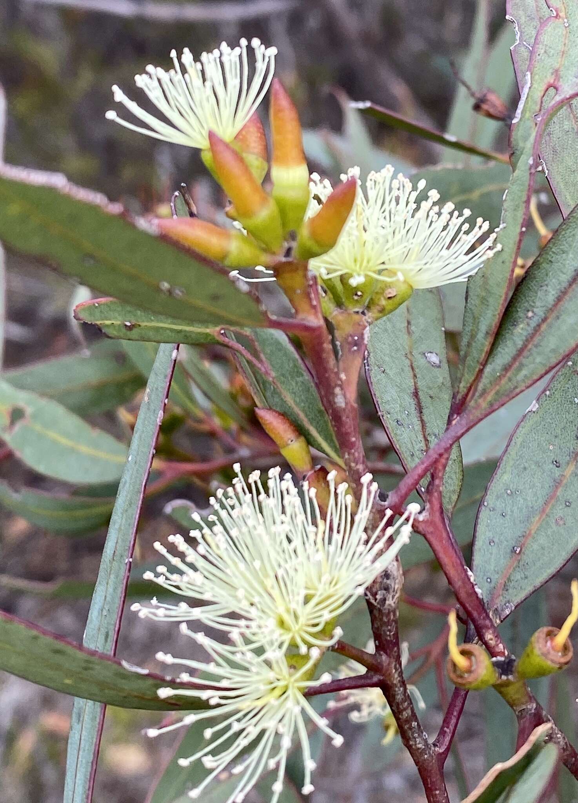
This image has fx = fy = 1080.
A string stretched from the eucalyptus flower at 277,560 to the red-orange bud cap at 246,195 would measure 5cm.
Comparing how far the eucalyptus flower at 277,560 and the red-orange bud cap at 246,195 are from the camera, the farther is the eucalyptus flower.
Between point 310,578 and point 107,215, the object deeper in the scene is point 310,578.
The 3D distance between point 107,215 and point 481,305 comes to 5cm.
